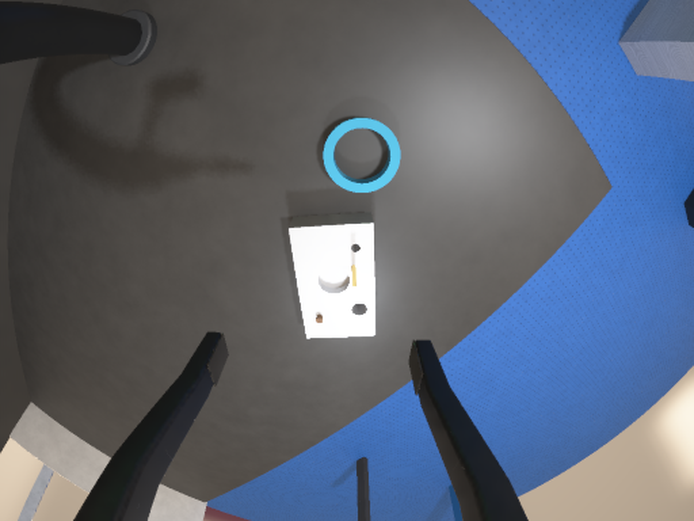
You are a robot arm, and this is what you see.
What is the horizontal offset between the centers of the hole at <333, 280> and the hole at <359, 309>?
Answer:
67 millimeters
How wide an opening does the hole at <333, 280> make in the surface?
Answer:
48 millimeters
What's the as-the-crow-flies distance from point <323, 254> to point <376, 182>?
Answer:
125 millimeters
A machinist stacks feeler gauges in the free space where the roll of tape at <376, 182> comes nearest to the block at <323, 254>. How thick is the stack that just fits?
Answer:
38 millimeters
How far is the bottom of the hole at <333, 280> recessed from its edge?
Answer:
16 millimeters
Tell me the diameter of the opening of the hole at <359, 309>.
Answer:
26 millimeters
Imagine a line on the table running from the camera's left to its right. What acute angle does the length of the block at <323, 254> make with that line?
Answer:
87 deg
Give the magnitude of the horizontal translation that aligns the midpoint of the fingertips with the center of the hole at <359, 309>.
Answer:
212 millimeters
